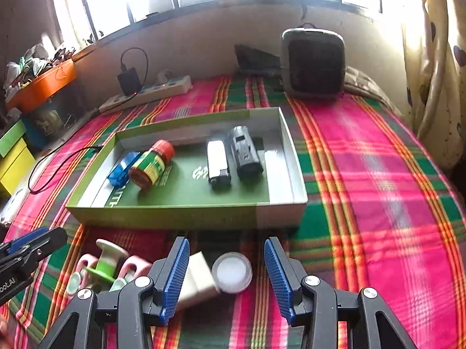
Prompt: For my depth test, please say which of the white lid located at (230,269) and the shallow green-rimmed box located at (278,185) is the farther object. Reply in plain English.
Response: Out of the white lid located at (230,269) and the shallow green-rimmed box located at (278,185), the one further from the camera is the shallow green-rimmed box.

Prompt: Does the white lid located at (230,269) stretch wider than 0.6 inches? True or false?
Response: true

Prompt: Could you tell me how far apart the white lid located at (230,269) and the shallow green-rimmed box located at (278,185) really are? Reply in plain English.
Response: Taking depth into account, the white lid located at (230,269) and the shallow green-rimmed box located at (278,185) are 3.9 inches apart.

